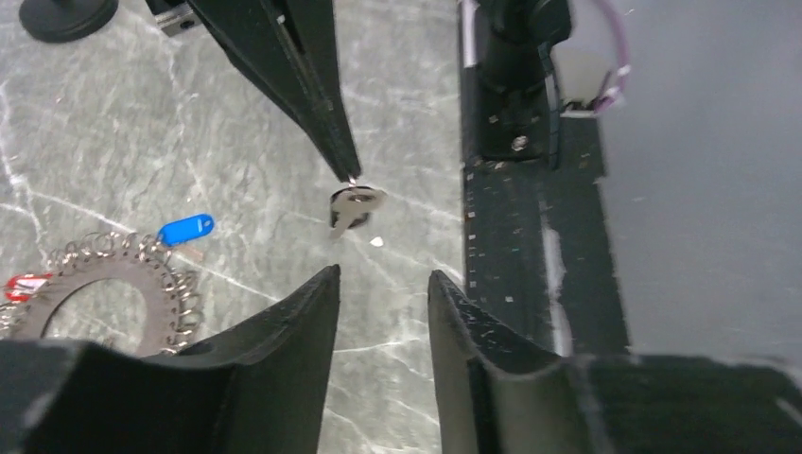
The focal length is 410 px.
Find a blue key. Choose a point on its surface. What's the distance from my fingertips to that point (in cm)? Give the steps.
Where the fingertips would meet: at (383, 277), depth ≈ 14.9 cm
Blue key: at (193, 227), depth ≈ 35.8 cm
Forward = object depth - fingertip depth = 35.8 - 14.9 = 20.9 cm
Right of the fingertips ≈ -17.6 cm
Down from the fingertips ≈ -1.9 cm
Straight-line distance = √(forward² + right² + down²) = √(20.9² + (-17.6)² + (-1.9)²) = 27.4 cm
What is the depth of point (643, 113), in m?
0.387
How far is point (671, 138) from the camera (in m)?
0.373
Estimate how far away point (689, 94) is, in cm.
39.4
